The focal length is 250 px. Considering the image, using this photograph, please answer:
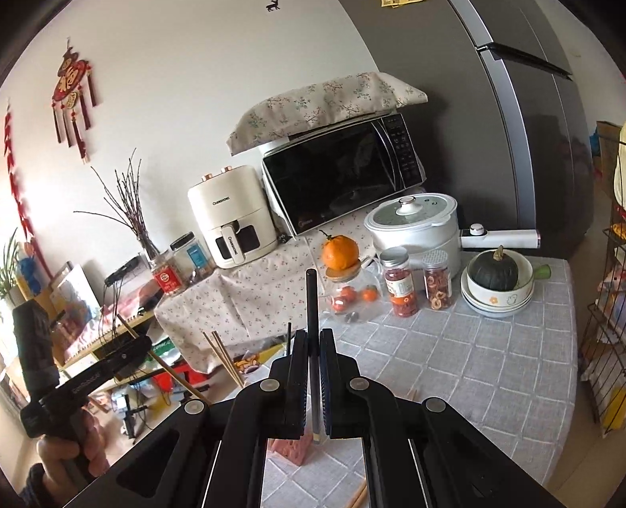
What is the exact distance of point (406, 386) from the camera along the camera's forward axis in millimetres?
346

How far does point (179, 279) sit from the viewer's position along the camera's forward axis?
28.91 inches

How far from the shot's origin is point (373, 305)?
1.883ft

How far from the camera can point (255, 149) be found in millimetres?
903

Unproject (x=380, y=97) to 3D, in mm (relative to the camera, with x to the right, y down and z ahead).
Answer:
(188, -450, 578)

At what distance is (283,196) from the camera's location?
65.1 centimetres

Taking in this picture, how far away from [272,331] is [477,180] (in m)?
0.851

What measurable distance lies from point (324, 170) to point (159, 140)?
72.0cm

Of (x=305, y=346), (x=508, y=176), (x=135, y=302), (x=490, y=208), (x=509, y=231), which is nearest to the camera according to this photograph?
(x=305, y=346)

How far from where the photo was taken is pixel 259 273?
0.745 metres

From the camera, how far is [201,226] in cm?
72.7

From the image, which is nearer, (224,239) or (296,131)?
(296,131)

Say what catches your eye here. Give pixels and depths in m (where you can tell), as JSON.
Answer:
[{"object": "black chopstick", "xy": [312, 305]}, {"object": "pink holder", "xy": [294, 450], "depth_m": 0.273}]

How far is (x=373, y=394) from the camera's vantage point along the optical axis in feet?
0.223

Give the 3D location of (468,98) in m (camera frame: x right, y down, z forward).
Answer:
(0.452, -0.475, 0.510)

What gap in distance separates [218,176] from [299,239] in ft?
1.028

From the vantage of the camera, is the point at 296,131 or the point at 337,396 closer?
the point at 337,396

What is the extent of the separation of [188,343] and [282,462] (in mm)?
610
